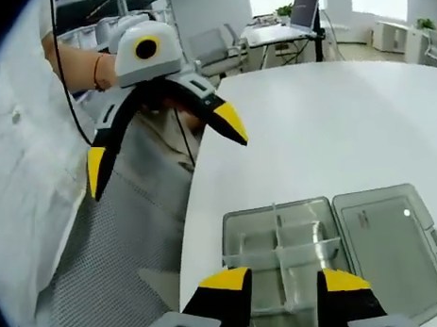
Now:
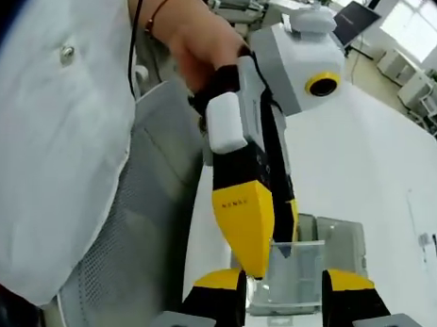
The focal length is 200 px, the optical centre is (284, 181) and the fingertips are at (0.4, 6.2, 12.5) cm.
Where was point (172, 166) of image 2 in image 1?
[163, 208]
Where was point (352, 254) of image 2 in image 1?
[413, 231]
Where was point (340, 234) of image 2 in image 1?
[385, 209]
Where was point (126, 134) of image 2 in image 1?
[78, 171]
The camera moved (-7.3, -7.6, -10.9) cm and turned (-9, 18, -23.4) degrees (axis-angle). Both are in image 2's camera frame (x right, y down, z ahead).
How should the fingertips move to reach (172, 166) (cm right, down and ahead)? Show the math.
Same point in image 1: (163, 208)
Lens distortion: too large to triangulate
Depth by eye ≈ 28.3 cm
Right of the camera ≈ -18.0 cm
Down from the camera ≈ -2.4 cm
Offset = (right, down, depth) - fingertips = (-18.0, -2.4, 28.3) - (0.4, 6.2, 12.5) = (-18.4, -8.6, 15.8) cm
Between the fingers? no
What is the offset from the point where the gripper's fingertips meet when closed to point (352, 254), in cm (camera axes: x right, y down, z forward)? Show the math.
Same point in image 1: (413, 231)
Lens distortion: too large to triangulate
Depth by eye ≈ 34.6 cm
Right of the camera ≈ 12.8 cm
Down from the camera ≈ 14.0 cm
Offset = (right, down, depth) - fingertips = (12.8, 14.0, 34.6) - (0.4, 6.2, 12.5) = (12.4, 7.8, 22.1) cm
Between the fingers? no
